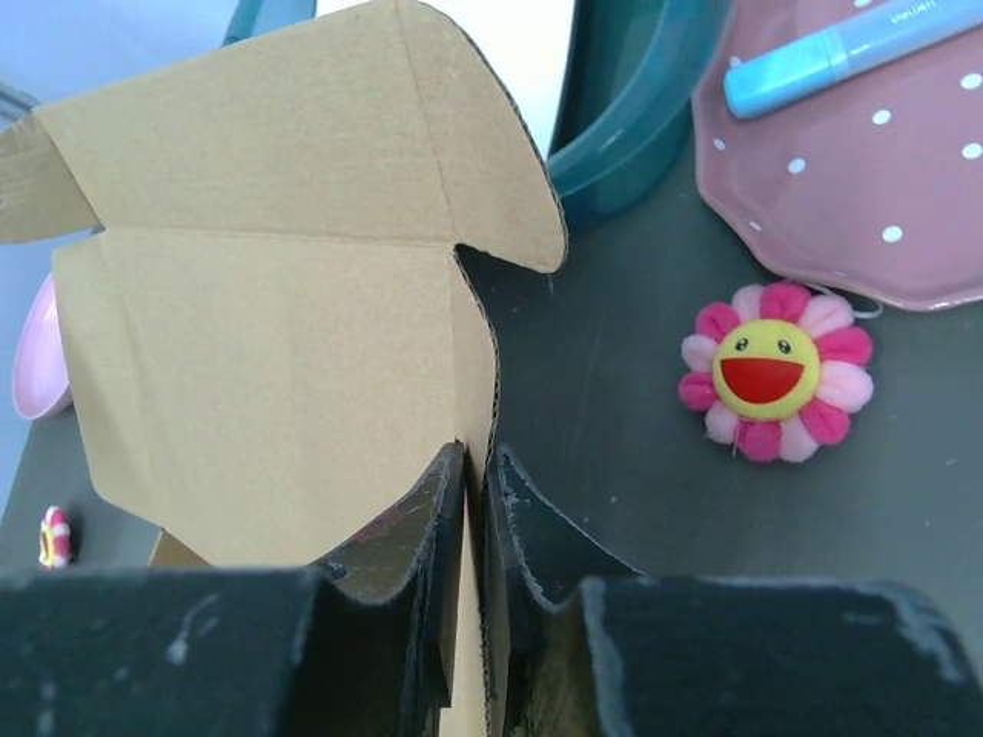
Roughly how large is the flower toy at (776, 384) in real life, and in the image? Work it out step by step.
True span ≈ 6.8 cm
Edges: (776, 284), (776, 458)
Span in pixels = 458 − 284 = 174 px
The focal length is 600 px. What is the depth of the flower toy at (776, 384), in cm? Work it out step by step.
Depth = focal length × true span ÷ span in pixels = 600 × 6.8 ÷ 174 = 23.4 cm
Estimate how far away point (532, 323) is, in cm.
32.3
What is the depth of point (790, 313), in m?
0.230
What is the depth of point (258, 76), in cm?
16.2
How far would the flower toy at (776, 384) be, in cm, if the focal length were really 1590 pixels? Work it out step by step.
Depth = focal length × true span ÷ span in pixels = 1590 × 6.8 ÷ 174 = 62.1 cm
